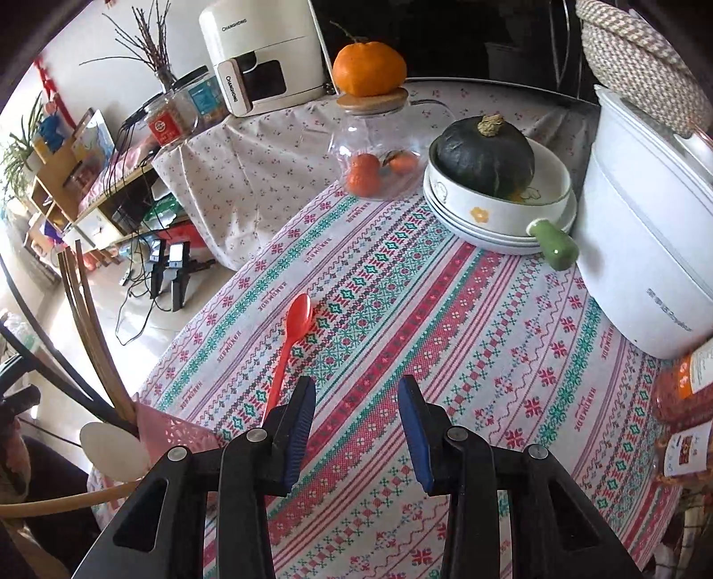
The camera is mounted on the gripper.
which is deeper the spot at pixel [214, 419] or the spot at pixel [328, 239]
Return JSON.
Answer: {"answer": "spot at pixel [328, 239]"}
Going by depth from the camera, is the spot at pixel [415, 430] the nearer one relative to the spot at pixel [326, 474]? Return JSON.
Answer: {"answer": true}
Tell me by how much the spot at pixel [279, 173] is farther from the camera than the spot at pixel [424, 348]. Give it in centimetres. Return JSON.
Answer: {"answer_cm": 29.4}
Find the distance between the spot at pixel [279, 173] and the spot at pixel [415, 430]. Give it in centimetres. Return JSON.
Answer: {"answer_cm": 57.6}
